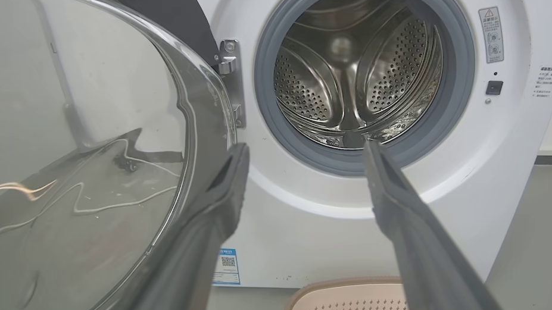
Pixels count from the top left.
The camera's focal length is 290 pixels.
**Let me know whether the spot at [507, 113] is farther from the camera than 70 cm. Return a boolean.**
False

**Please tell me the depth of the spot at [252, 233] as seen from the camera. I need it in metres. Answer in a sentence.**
Measured from the camera, the spot at [252, 233] is 0.595 m away.

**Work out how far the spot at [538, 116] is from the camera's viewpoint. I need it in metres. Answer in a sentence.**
In this image, the depth of the spot at [538, 116] is roughly 0.407 m.

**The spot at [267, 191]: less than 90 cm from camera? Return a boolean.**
True

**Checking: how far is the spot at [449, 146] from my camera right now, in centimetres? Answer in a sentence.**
Along the camera's viewing axis, the spot at [449, 146] is 47.3 cm out.

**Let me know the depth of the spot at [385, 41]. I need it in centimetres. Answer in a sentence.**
The spot at [385, 41] lies at roughly 74.2 cm from the camera.

